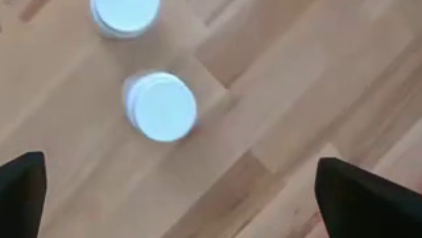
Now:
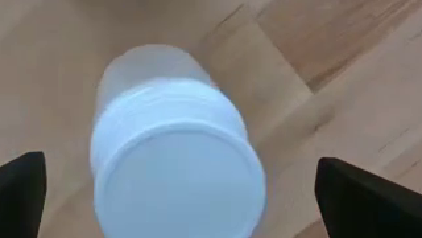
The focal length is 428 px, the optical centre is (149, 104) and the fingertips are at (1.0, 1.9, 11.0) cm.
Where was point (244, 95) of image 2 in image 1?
[192, 90]
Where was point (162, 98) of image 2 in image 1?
[156, 77]
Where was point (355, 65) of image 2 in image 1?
[246, 73]
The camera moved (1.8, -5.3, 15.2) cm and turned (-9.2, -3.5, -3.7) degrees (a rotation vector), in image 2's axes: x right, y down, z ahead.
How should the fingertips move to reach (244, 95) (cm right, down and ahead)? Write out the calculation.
Match in image 1: (192, 90)
Lens distortion: small
With the camera's turn undone = (192, 90) rotated by (9.2, 3.5, 3.7) degrees = (223, 24)
Shift in y = 24 - 95 = -71 px
Pixels from centre = 24 - 104 = -80 px
Depth = (focal length · move down - pixels from centre · move ahead) / shift = (428 · (-5.3) - (-80) · 15.2) / (-71) = (-2268.4 - (-1216)) / (-71) = -1052.4 / (-71) = 14.8 cm
Right of the camera = (x - centre x) · depth / focal length = (244 - 149) · 14.8 / 428 = 3.3 cm
Down from the camera = (y - centre y) · depth / focal length = (95 - 104) · 14.8 / 428 = -0.3 cm
Offset = (right, down, depth) - fingertips = (3.3, -0.3, 14.8) - (1.0, 1.9, 11.0) = (2.3, -2.2, 3.8) cm
Between the fingers? no
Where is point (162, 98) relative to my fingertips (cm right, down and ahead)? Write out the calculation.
Match in image 1: (156, 77)
Lens distortion: small
With the camera's turn undone = (156, 77) rotated by (9.2, 3.5, 3.7) degrees = (187, 8)
Shift in y = 8 - 98 = -90 px
Pixels from centre = 8 - 104 = -96 px
Depth = (focal length · move down - pixels from centre · move ahead) / shift = (428 · (-5.3) - (-96) · 15.2) / (-90) = (-2268.4 - (-1459.2)) / (-90) = -809.2 / (-90) = 9.0 cm
Right of the camera = (x - centre x) · depth / focal length = (162 - 149) · 9.0 / 428 = 0.3 cm
Down from the camera = (y - centre y) · depth / focal length = (98 - 104) · 9.0 / 428 = -0.1 cm
Offset = (right, down, depth) - fingertips = (0.3, -0.1, 9.0) - (1.0, 1.9, 11.0) = (-0.7, -2.0, -2.0) cm
Between the fingers? no
